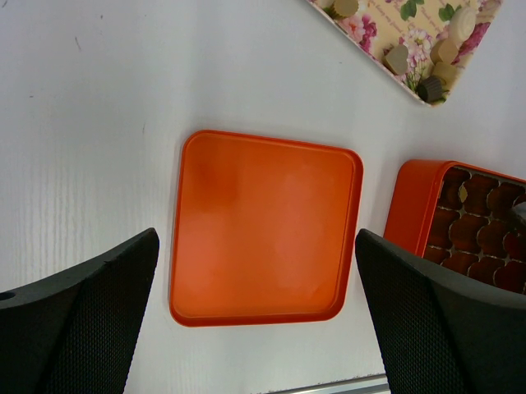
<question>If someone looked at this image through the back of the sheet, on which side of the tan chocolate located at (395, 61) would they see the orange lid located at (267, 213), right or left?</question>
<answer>right</answer>
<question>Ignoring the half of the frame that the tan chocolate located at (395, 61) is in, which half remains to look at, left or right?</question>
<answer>left</answer>
